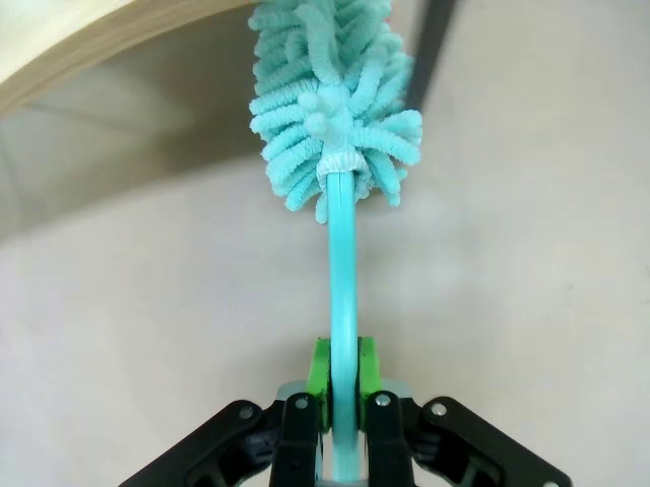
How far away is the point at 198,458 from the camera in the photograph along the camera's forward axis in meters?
0.082

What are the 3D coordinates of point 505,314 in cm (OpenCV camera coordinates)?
(11.1, 3.8, 20.3)

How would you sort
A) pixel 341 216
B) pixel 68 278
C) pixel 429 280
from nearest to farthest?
pixel 341 216 < pixel 429 280 < pixel 68 278

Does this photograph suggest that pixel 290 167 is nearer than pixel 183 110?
Yes

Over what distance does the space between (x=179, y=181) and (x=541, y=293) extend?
0.245 m

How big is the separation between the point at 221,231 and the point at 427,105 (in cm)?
15.2

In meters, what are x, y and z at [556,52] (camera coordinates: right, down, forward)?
(0.173, -0.149, 0.204)

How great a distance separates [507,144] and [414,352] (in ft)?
0.469

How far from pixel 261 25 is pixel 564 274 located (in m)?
0.223

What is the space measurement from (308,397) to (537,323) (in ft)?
0.557

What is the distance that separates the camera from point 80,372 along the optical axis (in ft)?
0.749

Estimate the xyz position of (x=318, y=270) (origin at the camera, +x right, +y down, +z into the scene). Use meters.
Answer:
(-0.003, 0.011, 0.215)

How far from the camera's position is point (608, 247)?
0.197m

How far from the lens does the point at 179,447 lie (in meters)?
0.084

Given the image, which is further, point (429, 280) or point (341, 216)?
point (429, 280)

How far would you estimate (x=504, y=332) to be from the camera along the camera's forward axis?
0.203 metres

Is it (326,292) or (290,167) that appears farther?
(326,292)

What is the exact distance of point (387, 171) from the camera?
0.465 feet

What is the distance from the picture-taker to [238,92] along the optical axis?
0.737 feet

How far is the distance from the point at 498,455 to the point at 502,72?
0.231m

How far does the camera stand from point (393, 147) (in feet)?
0.438

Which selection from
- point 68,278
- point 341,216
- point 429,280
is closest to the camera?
point 341,216

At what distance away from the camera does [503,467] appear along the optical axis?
2.84 inches
